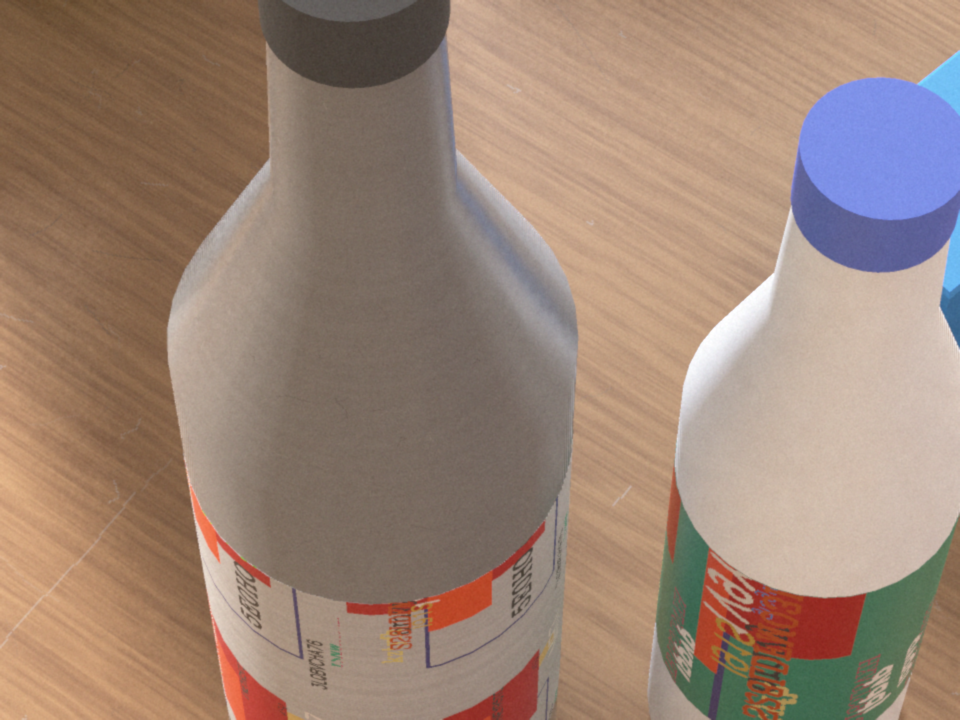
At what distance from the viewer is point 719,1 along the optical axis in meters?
0.83

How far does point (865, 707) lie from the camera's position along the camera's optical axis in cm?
66.7

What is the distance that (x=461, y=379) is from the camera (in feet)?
1.73

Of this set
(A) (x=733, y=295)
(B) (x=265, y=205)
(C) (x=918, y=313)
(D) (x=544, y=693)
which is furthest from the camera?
(A) (x=733, y=295)

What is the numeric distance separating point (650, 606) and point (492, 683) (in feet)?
0.41

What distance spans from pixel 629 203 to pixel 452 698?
21.7 cm

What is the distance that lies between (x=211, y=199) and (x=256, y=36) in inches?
2.13

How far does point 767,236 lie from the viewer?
2.598 feet

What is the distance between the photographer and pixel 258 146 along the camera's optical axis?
80.6cm

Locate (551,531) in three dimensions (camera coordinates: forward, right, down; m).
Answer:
(0.591, 0.014, 0.033)

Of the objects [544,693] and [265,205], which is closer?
[265,205]

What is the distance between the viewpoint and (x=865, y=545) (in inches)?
23.31

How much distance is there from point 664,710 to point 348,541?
0.17 metres

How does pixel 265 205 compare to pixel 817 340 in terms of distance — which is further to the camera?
pixel 817 340

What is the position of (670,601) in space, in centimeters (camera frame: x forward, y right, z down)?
(66.0, 4.2, 5.3)

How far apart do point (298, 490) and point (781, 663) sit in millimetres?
145

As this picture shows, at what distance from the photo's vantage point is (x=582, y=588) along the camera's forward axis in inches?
29.12

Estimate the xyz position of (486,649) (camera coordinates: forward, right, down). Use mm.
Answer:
(604, 1, 58)

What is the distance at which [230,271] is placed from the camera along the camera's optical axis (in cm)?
53.0

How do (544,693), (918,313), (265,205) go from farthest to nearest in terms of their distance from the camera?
1. (544,693)
2. (918,313)
3. (265,205)

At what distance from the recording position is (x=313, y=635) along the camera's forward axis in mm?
588

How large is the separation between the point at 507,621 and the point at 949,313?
7.32 inches
